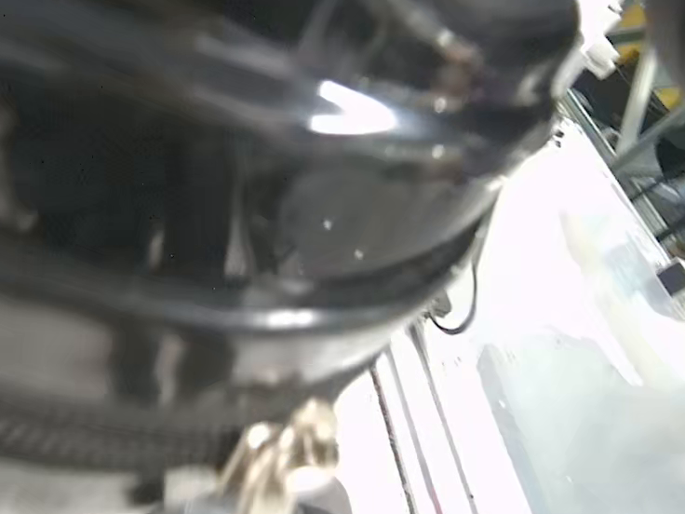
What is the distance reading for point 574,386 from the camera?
0.53 meters

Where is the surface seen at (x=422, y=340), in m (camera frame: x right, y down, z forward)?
(0.046, 0.050, 0.428)

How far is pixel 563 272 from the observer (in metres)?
0.65

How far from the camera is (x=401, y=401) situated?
1.241ft

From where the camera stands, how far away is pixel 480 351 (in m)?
0.47

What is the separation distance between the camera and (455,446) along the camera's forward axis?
388 millimetres

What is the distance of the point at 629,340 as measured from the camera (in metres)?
0.66

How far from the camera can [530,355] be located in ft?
1.69

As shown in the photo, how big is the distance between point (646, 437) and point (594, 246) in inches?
9.62

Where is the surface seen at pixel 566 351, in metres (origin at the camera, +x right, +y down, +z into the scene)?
(0.168, 0.070, 0.555)

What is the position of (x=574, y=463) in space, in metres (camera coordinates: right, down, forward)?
(0.146, 0.128, 0.466)

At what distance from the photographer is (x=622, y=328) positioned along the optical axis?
66.0 centimetres

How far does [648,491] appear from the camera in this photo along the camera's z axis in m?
0.51
